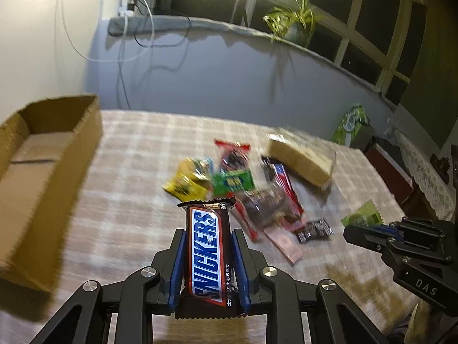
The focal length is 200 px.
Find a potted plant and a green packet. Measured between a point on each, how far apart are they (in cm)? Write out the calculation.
Potted plant: at (292, 26), depth: about 51.3 cm
Green packet: at (233, 181), depth: about 21.6 cm
Gap across the image: about 66.5 cm
Depth gap = 51.3 - 21.6 = 29.7 cm
Distance = sqrt(gap across the image^2 + depth gap^2) = sqrt(66.5^2 + 29.7^2) = 72.8 cm
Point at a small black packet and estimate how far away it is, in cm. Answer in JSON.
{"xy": [313, 231], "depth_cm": 20.3}
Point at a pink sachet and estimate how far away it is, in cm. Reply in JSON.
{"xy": [284, 242], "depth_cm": 19.0}
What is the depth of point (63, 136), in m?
0.245
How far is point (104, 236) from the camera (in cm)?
16.3
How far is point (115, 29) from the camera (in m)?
0.465
